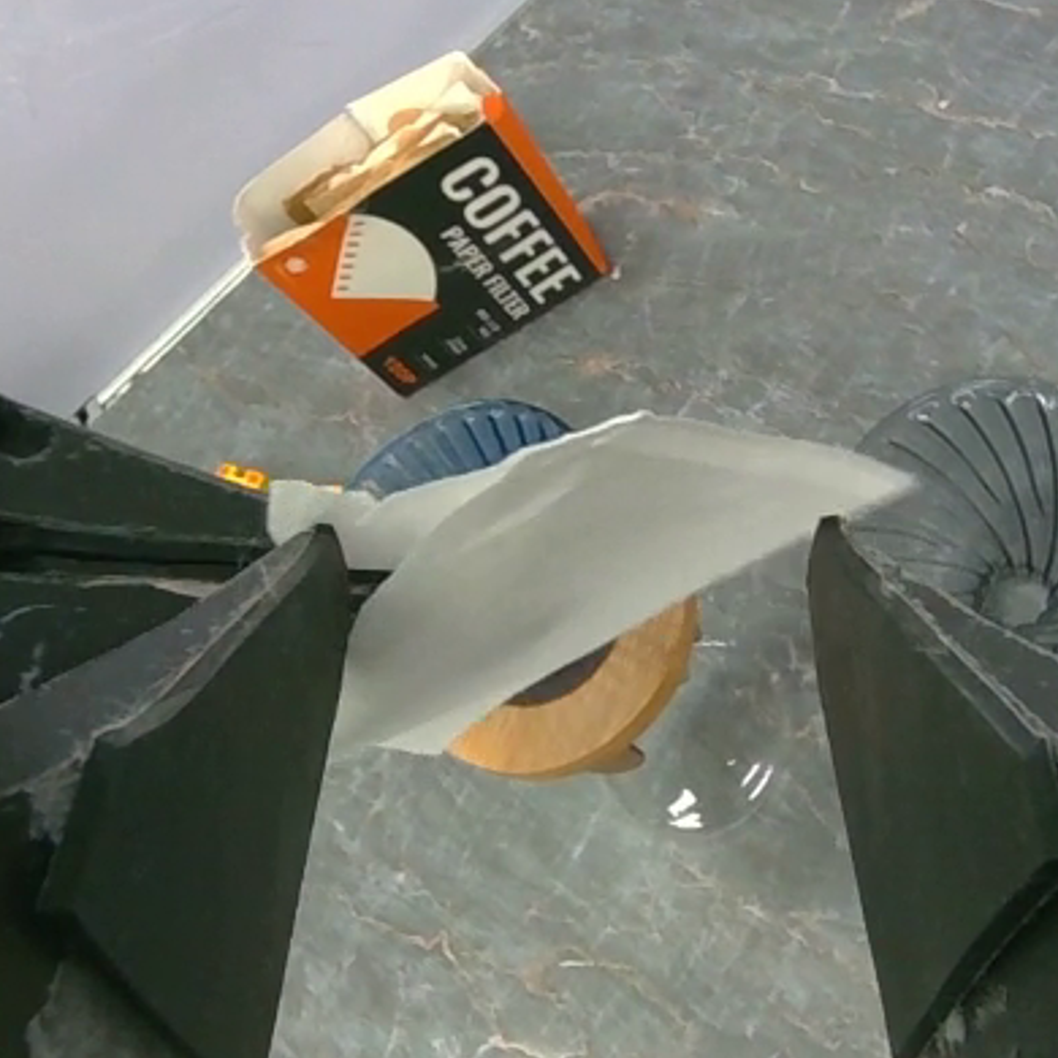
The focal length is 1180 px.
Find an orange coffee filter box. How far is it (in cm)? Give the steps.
Pixel: (413, 226)
Opposite edges: (299, 302), (538, 151)
Size in the image = sqrt((538 - 299)**2 + (302 - 151)**2) = 283 px
Physical size ~ 13.7 cm
Depth = focal length * physical size / size in the image = 1180 * 13.7 / 283 = 57.1 cm
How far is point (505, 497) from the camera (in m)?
0.144
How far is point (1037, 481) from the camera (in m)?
0.421
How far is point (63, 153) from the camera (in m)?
0.743
